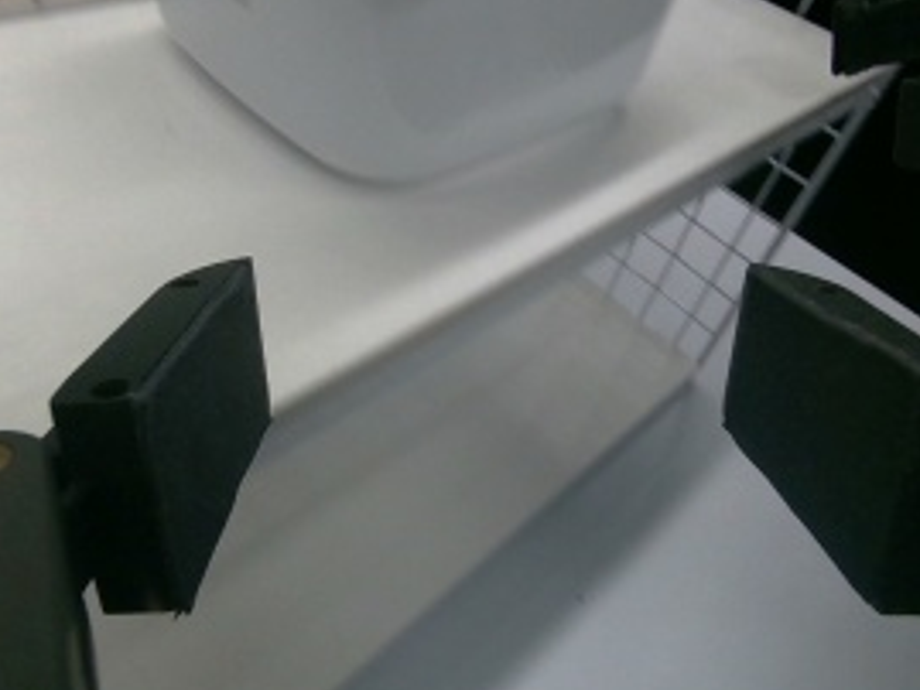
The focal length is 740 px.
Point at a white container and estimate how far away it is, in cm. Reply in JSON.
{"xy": [415, 39], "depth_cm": 14.7}
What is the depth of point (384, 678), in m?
0.290
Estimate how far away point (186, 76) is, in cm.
19.5
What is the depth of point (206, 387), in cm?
8.6
